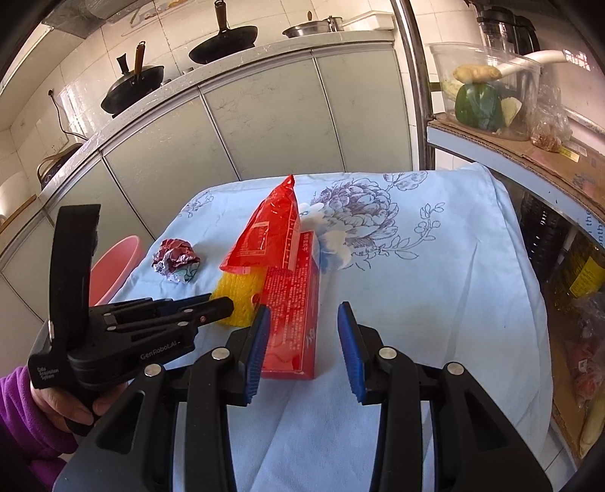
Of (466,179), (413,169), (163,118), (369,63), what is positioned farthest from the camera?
(413,169)

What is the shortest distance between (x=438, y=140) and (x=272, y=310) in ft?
1.39

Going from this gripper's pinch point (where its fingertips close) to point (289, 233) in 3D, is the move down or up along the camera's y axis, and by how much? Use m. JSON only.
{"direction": "up", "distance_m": 0.050}

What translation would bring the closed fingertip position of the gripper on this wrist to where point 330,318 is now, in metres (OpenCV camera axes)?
(0.020, 0.018, 0.051)

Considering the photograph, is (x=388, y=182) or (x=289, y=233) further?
(x=388, y=182)

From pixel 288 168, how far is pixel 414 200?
65.0 cm

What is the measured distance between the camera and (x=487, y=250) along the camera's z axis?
16.4 cm

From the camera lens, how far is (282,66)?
1.919 ft

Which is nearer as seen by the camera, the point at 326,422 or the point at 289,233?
the point at 326,422

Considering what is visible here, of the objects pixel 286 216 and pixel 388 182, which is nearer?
pixel 286 216

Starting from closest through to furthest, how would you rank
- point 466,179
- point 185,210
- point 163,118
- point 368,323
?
point 368,323 < point 466,179 < point 185,210 < point 163,118

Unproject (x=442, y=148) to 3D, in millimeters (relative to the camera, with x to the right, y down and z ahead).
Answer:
(266, -195, 358)

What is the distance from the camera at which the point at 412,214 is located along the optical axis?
0.23 m

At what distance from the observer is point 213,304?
0.586 ft

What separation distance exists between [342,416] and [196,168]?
0.78m

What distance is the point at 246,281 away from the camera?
0.687 ft

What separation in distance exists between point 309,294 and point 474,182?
22.8 centimetres

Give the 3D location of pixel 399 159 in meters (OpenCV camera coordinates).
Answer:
(0.453, -0.425, 0.970)

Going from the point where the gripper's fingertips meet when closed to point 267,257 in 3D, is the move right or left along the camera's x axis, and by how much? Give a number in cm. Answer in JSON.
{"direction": "left", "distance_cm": 2.9}

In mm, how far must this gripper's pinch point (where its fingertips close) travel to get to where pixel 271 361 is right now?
45

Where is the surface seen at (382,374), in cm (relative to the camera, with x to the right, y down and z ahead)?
(2.8, 4.4, 7.0)

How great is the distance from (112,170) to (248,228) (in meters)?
0.73

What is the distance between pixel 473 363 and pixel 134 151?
2.939 ft

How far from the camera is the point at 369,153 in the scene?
2.936ft

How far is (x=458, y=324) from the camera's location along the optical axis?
13.8 cm

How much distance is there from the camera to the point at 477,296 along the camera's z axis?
0.474 ft

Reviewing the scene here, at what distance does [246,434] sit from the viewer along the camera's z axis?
0.402 feet
